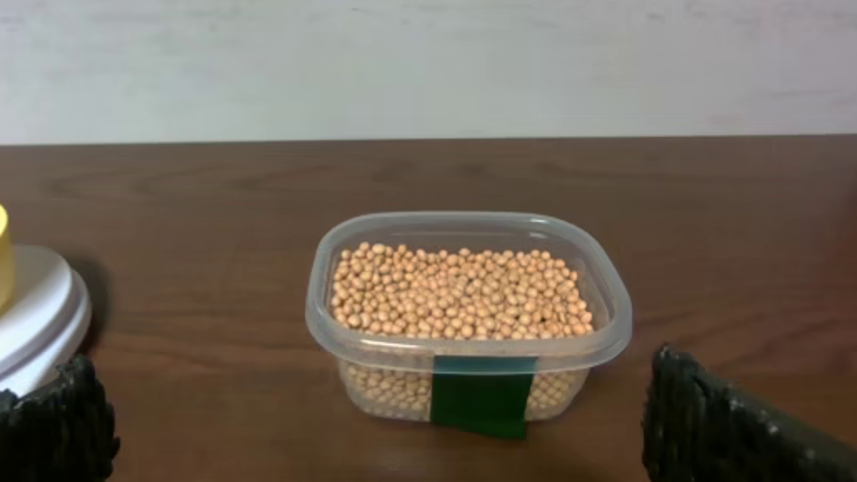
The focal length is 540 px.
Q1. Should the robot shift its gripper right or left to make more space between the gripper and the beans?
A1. Left

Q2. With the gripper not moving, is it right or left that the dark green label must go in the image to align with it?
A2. Left

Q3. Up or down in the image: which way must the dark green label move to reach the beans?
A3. Up

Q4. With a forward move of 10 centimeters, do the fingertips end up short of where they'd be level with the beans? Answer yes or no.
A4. Yes

